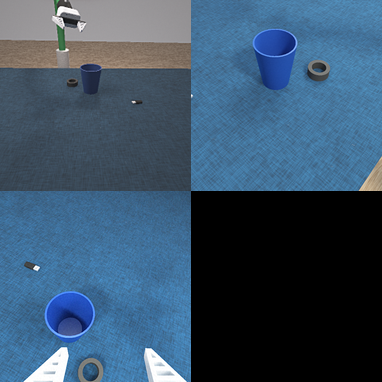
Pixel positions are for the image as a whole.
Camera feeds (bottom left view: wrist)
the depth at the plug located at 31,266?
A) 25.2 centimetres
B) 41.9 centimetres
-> B)
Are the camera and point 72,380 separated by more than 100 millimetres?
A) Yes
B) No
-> A)
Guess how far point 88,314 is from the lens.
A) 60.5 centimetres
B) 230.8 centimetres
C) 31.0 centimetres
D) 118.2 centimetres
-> C)
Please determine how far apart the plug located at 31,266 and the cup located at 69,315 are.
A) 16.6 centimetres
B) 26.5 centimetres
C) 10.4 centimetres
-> A)
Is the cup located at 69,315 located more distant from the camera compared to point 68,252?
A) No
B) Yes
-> A)
